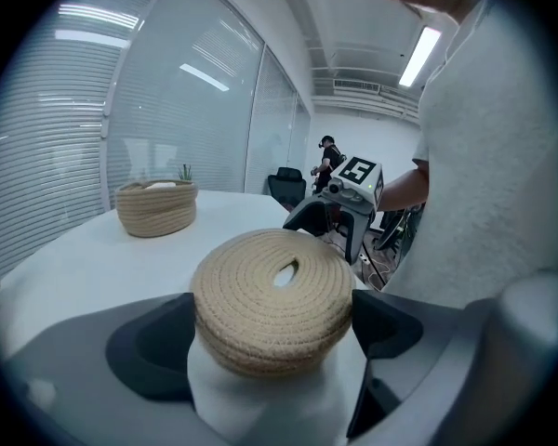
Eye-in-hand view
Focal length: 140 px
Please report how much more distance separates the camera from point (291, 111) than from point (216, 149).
886 mm.
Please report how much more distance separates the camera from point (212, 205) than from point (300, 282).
318 mm.
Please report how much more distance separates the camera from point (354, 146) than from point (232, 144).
1679 mm.
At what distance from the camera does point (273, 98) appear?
1322 mm.
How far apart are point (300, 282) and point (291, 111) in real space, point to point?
2415 mm.
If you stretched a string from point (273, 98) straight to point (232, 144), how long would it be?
894 mm.
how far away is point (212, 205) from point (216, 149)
708 mm.
